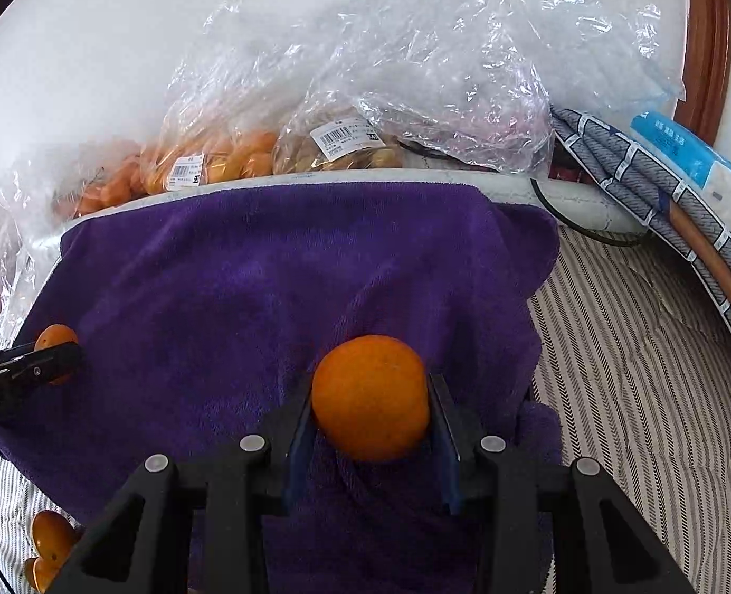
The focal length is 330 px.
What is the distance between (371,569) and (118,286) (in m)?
0.243

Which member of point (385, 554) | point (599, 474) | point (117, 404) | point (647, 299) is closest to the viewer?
point (599, 474)

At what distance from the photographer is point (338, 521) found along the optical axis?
100 mm

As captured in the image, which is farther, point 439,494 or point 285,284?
point 285,284

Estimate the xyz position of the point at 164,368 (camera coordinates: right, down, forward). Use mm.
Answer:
(-111, 39, 152)

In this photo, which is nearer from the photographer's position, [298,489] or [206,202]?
[298,489]

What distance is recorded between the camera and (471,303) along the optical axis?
14.6cm

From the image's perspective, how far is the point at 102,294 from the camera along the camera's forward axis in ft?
0.627

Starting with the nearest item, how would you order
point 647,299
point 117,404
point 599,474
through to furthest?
1. point 599,474
2. point 117,404
3. point 647,299

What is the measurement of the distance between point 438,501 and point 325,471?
45mm

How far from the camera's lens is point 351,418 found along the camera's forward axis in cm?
9.1

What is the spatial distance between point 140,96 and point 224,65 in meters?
0.130

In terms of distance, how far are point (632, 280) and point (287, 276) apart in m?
0.230

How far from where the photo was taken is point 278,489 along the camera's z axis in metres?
0.065

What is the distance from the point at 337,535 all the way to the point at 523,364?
9.4cm

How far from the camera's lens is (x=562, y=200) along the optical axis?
0.614ft

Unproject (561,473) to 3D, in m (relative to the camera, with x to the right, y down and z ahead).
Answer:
(0.051, 0.046, 0.065)

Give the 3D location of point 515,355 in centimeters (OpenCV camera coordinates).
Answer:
(5.5, 2.2, 11.0)

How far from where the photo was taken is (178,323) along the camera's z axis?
0.170 metres

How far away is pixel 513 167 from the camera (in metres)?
0.171

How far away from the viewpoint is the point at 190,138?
278 mm

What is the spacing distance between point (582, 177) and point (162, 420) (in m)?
0.322

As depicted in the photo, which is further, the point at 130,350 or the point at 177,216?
the point at 177,216
